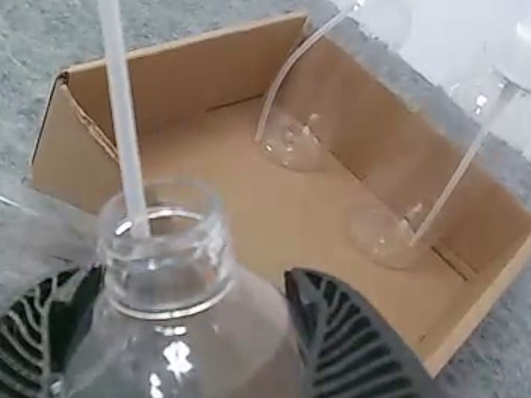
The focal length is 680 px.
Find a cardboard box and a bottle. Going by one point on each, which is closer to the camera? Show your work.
Cardboard box: pixel (197, 85), depth: about 32.2 cm
Bottle: pixel (180, 386), depth: about 11.1 cm
Compare the depths: 11.1 < 32.2
Answer: bottle
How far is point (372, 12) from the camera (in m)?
0.295
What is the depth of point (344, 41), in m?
0.313
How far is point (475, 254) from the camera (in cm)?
31.6
